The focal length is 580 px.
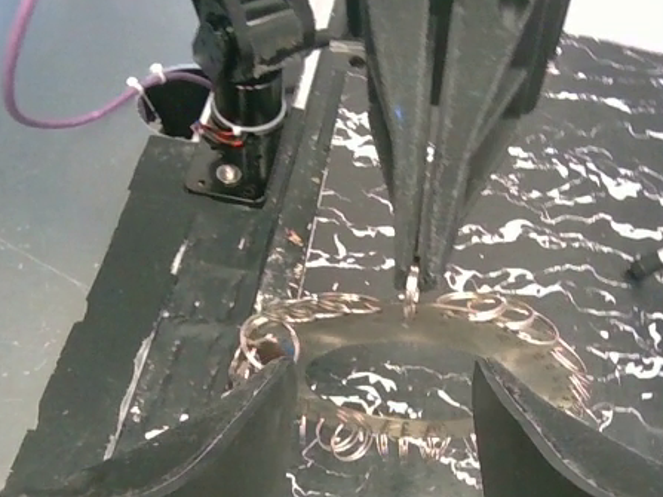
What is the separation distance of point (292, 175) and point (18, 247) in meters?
0.226

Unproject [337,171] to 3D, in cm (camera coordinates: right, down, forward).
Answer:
(0.6, -7.0, 54.0)

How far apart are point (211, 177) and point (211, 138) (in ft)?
0.135

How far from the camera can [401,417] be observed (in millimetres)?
414

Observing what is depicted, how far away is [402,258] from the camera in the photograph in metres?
0.168

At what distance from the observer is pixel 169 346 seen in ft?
1.427

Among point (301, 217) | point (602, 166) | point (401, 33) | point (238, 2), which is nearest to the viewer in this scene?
point (401, 33)

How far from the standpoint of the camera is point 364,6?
0.526 ft

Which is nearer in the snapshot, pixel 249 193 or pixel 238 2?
pixel 238 2

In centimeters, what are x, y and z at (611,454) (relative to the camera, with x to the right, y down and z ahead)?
(4.1, 3.0, 8.0)

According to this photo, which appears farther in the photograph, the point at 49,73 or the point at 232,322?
the point at 49,73

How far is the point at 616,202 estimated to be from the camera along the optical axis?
551mm

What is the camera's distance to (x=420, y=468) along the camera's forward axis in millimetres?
395

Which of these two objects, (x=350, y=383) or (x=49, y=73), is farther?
(x=49, y=73)

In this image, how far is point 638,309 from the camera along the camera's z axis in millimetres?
484

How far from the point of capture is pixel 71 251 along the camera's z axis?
47.1 cm

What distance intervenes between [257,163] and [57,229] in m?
0.169

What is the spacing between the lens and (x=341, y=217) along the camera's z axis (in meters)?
0.512

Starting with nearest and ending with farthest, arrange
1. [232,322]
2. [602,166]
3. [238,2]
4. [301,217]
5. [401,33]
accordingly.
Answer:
[401,33], [238,2], [232,322], [301,217], [602,166]

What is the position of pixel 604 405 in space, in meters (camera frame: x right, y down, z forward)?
(0.215, 0.123, 0.431)

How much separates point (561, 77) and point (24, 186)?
547 millimetres

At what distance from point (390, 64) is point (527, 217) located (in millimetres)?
407

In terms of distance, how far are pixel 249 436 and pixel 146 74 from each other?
0.547 metres
